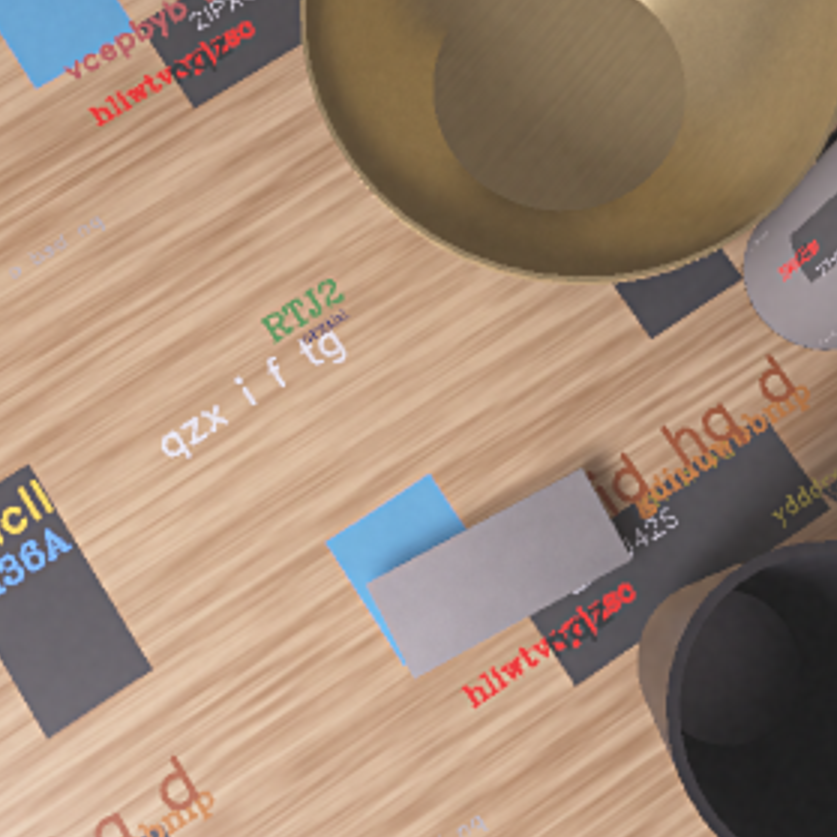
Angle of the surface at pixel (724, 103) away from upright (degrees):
49 deg
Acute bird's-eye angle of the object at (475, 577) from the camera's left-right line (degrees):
28 deg
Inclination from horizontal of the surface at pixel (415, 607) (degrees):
0 deg
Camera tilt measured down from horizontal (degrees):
83 deg
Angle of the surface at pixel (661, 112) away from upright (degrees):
90 deg
